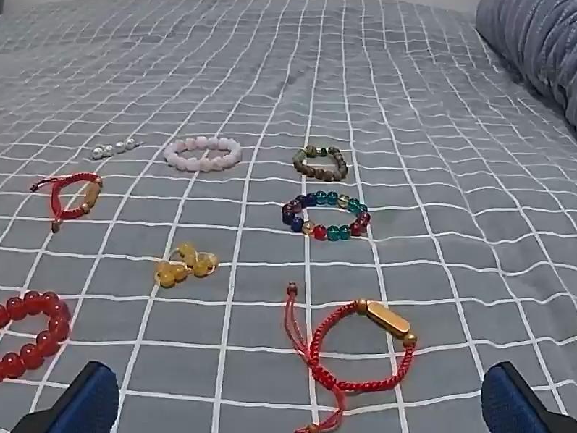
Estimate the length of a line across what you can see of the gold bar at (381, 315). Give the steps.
Actual size ≈ 3.0 cm
Edge pixels: (367, 305), (407, 333)
Apparent size = √((407 − 367)² + (333 − 305)²) = 49 px
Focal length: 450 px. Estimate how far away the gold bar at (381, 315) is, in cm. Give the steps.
Depth = focal length × actual size / apparent size = 450 × 3.0 / 49 = 27.6 cm
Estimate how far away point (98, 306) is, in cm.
26.1
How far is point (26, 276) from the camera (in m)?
0.273
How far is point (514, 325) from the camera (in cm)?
27.0
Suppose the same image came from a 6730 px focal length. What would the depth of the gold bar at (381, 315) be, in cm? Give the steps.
Depth = focal length × actual size / apparent size = 6730 × 3.0 / 49 = 412.0 cm
